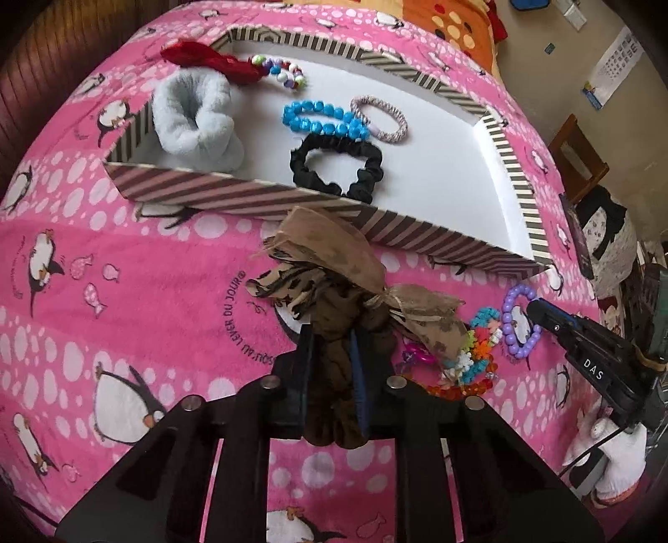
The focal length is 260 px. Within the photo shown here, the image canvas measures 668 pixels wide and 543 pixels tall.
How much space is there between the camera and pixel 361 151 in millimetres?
171

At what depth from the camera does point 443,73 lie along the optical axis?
29.0cm

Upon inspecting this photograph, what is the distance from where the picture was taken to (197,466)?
0.157 ft

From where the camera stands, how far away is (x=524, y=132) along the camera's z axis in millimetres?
324

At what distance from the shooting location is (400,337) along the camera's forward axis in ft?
0.460

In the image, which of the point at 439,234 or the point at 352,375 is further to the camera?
the point at 439,234

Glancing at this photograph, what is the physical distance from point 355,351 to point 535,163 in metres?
0.453

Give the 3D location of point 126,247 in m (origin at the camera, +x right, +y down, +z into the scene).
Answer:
(-0.119, -0.015, 0.115)

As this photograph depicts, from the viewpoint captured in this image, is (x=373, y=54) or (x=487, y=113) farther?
(x=487, y=113)

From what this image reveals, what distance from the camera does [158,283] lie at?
0.380 ft

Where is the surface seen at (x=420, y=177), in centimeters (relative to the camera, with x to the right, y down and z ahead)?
(7.4, -8.0, 19.4)

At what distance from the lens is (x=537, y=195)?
279mm

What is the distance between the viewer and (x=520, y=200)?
0.202m

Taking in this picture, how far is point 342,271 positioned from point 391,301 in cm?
3.0

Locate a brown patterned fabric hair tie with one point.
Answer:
(330, 267)

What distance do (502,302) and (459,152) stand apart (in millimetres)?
162

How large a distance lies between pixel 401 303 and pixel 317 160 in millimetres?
113

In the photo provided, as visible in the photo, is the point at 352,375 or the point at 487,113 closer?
the point at 352,375
